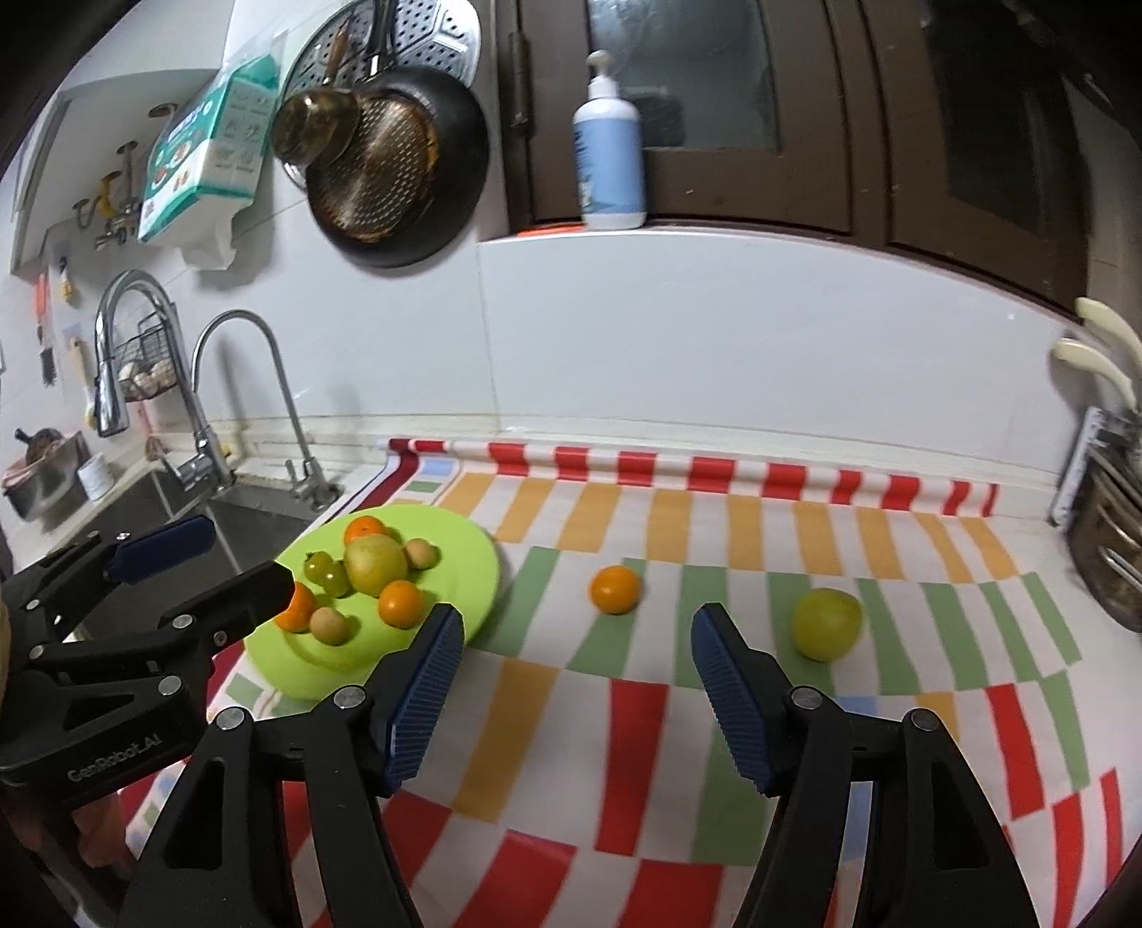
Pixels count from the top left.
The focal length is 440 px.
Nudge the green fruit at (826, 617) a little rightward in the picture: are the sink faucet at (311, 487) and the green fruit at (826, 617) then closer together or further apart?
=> Further apart.
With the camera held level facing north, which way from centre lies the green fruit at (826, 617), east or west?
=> East.
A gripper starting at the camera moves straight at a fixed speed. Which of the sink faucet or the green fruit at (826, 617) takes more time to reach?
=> The sink faucet.
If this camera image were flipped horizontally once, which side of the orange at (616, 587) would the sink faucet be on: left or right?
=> Right.
